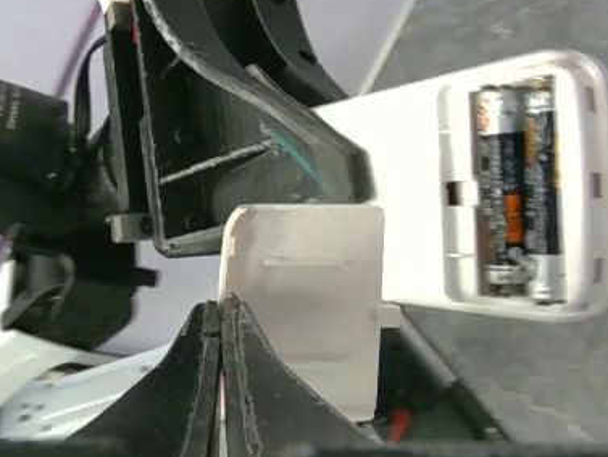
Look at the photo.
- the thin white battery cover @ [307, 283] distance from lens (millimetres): 149
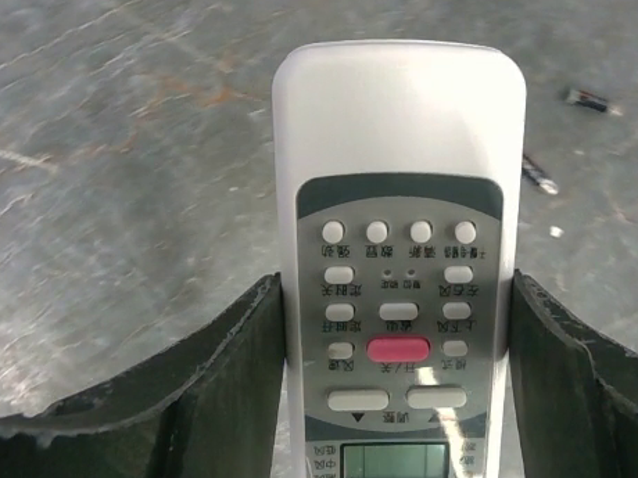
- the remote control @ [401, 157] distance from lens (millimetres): 123
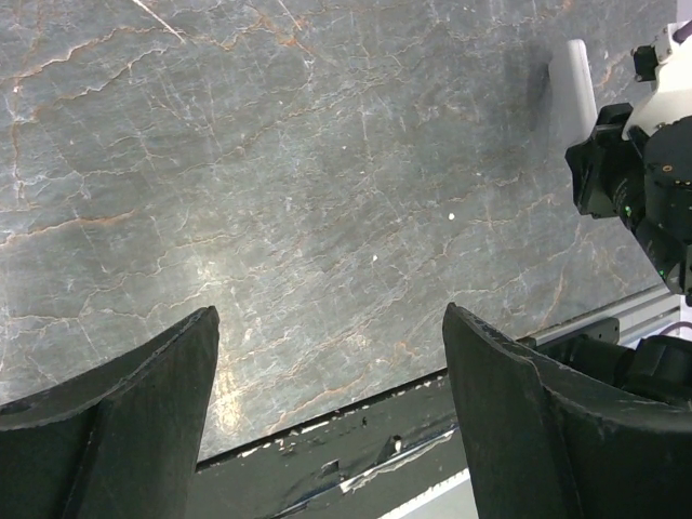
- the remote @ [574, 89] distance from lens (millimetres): 474
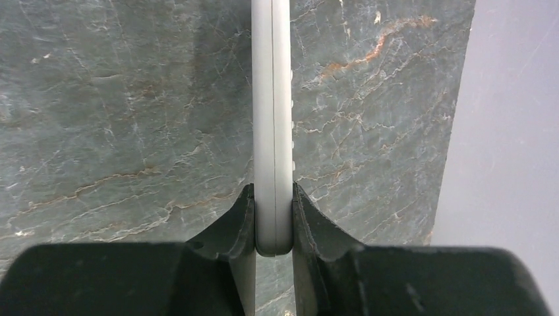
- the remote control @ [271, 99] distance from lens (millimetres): 118
